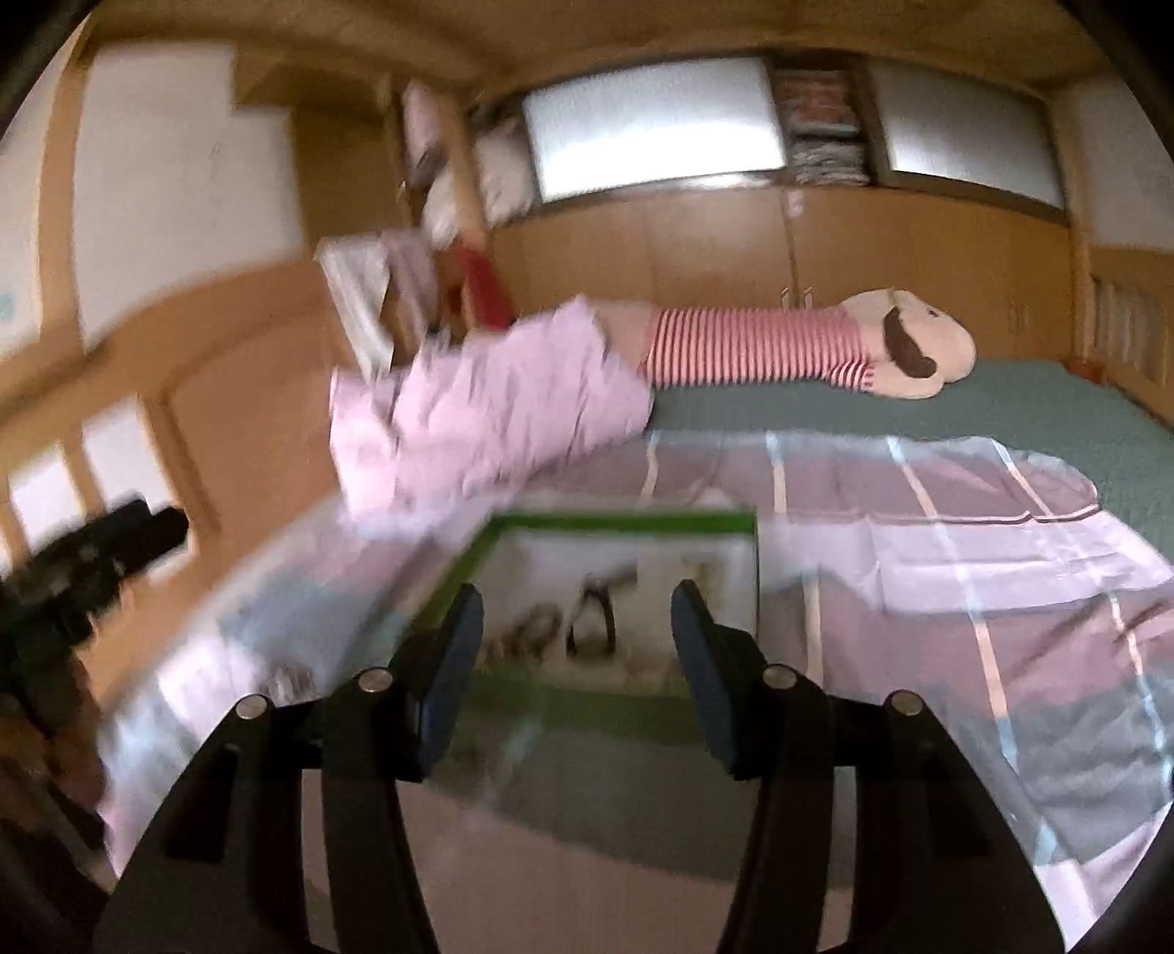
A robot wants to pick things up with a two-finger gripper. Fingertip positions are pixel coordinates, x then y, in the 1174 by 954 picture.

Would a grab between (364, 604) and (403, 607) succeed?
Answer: Yes

